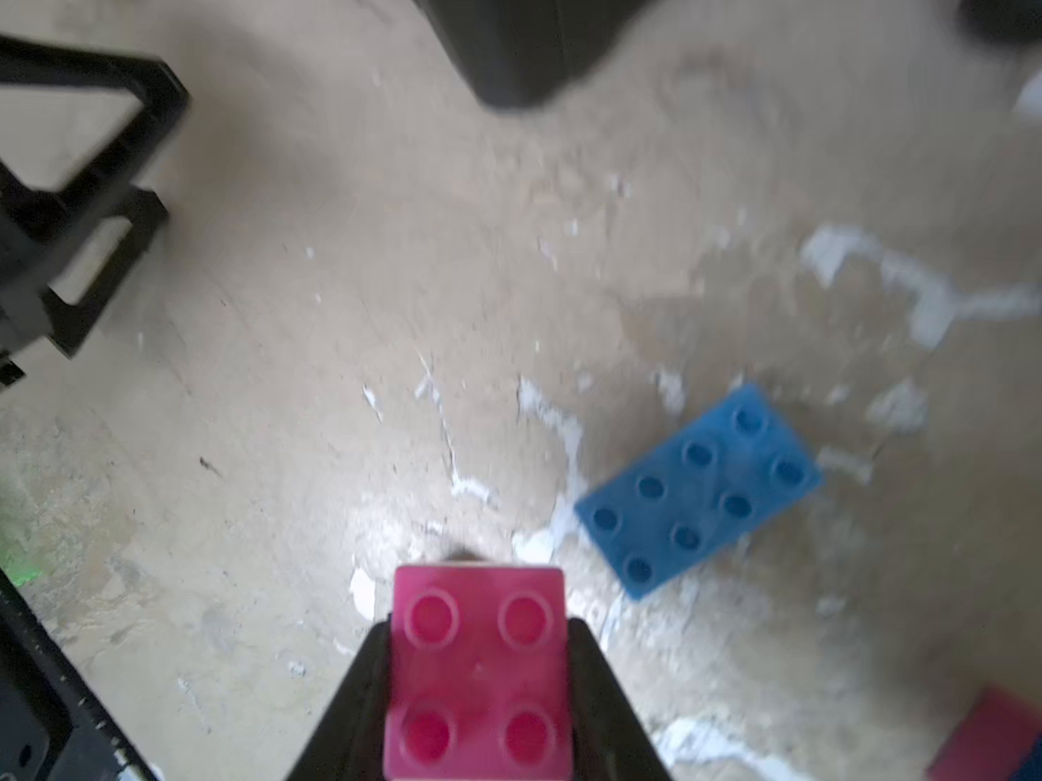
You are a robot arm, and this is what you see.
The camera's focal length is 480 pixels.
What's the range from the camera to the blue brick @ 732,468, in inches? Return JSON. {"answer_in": 5.5}
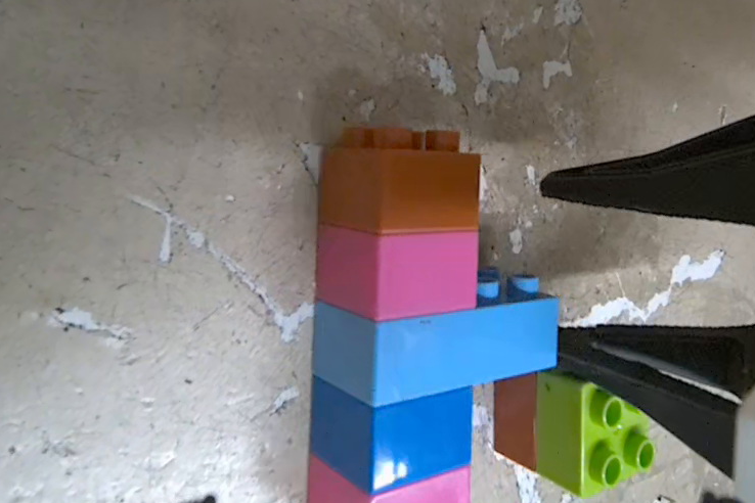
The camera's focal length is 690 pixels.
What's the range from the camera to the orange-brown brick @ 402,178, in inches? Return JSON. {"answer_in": 6.7}
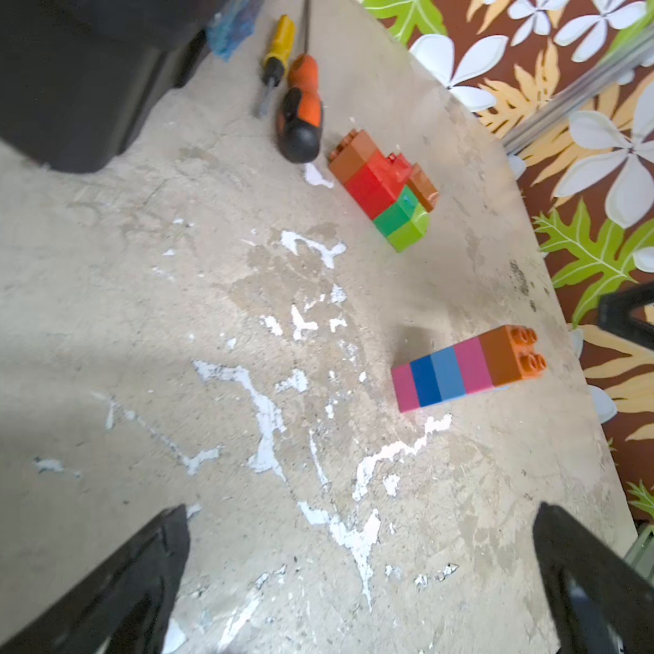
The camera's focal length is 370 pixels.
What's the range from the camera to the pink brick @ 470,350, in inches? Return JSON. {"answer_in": 9.2}
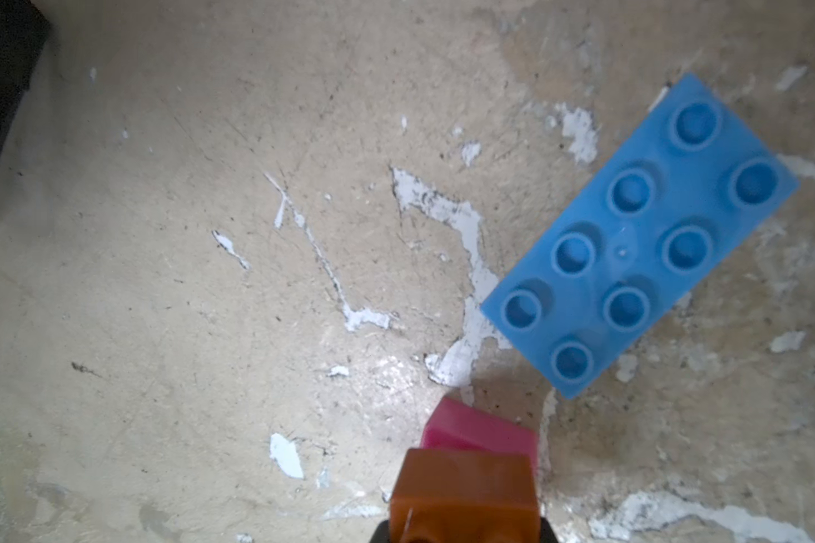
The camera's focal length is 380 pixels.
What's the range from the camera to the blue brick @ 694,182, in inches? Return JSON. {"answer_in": 3.1}
